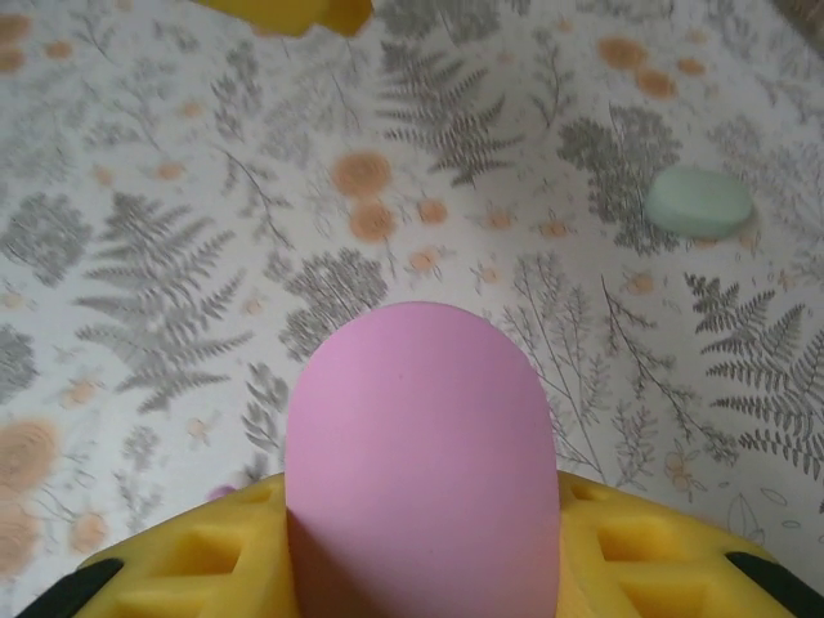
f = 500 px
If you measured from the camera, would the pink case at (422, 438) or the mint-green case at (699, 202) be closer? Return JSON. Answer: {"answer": "pink case"}
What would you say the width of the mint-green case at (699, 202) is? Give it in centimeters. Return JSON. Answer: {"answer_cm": 6.0}
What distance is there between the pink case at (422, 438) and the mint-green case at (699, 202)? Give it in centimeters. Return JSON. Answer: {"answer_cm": 29.9}
